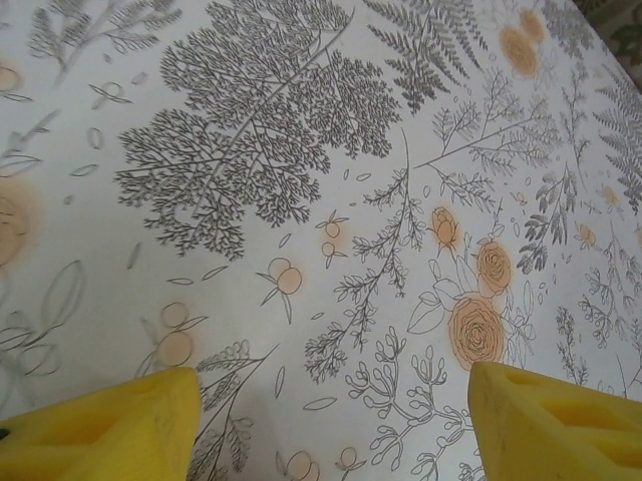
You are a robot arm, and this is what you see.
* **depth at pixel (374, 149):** 19.1 centimetres
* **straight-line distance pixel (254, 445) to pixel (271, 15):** 18.2 centimetres
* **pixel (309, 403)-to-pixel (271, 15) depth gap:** 3.7 centimetres
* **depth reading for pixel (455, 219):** 20.7 centimetres
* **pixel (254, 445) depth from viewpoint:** 13.2 centimetres
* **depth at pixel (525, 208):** 24.0 centimetres
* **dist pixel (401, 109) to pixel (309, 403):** 15.3 centimetres
